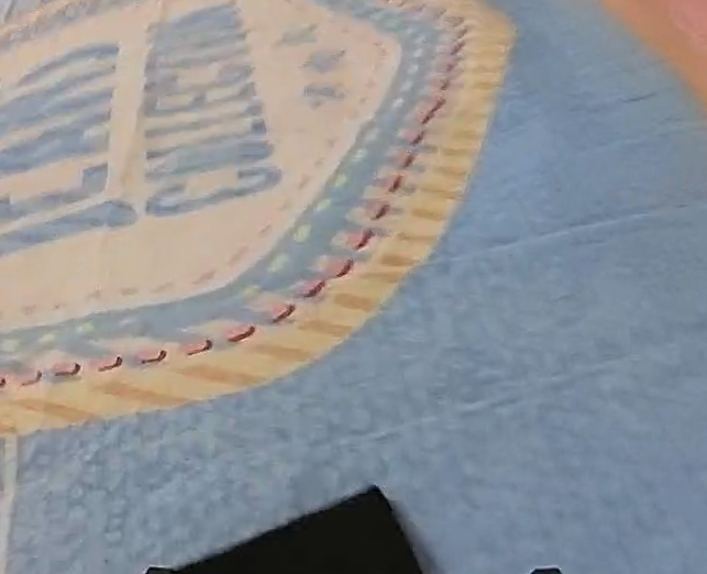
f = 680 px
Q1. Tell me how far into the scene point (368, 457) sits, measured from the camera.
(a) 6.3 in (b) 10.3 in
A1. (a) 6.3 in

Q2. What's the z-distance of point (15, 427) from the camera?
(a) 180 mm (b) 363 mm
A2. (a) 180 mm

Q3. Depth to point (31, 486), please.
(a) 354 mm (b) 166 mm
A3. (b) 166 mm

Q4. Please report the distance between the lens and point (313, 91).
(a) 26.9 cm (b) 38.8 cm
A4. (a) 26.9 cm

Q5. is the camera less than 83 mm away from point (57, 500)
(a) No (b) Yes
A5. (a) No

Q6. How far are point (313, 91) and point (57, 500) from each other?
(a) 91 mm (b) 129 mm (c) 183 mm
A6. (c) 183 mm

